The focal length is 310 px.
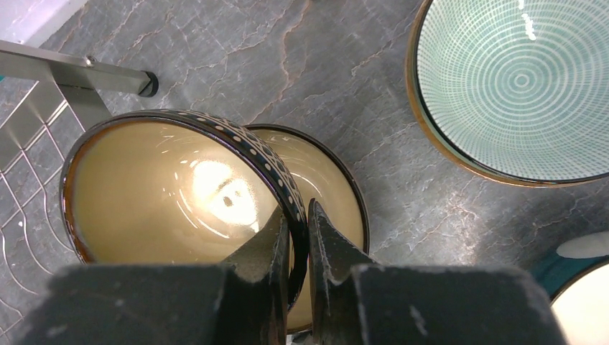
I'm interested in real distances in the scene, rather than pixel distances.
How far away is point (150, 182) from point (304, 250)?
10.5 cm

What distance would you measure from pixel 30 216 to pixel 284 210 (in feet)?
1.278

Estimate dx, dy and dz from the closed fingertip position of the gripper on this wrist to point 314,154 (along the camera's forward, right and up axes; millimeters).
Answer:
(31, 8, 28)

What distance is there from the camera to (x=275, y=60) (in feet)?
0.799

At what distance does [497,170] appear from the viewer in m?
0.138

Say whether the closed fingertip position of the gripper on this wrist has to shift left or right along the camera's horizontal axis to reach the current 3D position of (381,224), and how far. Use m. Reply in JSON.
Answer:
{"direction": "right", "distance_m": 0.060}

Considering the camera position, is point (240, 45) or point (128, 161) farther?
point (240, 45)

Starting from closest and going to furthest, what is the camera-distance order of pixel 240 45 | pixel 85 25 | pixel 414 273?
1. pixel 414 273
2. pixel 240 45
3. pixel 85 25

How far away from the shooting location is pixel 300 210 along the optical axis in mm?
122

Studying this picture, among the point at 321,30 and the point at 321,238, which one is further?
the point at 321,30

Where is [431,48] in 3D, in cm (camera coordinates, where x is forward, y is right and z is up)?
(15.3, 6.3, 6.2)

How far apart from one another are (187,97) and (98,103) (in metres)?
0.068

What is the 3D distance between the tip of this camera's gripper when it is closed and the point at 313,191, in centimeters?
3.0

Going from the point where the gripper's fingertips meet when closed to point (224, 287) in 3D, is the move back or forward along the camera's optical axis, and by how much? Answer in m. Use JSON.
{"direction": "back", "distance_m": 0.117}

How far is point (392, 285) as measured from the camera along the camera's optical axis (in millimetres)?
33

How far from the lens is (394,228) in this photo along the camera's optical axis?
228 millimetres

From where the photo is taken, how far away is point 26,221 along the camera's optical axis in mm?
355

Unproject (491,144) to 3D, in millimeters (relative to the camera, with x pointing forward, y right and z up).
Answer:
(160, 98, 15)

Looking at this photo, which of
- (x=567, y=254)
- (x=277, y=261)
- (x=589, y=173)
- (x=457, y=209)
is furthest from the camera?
(x=457, y=209)

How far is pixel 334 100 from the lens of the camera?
23.3 centimetres

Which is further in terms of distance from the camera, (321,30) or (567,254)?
(321,30)

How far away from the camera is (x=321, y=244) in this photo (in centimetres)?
9.2

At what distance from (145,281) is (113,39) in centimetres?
33.3

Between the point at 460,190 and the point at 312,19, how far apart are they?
0.535 feet

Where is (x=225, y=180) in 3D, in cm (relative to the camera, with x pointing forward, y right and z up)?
(15.8, -3.9, -0.3)

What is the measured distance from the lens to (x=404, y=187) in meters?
0.223

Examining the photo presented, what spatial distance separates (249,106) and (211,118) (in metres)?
0.140
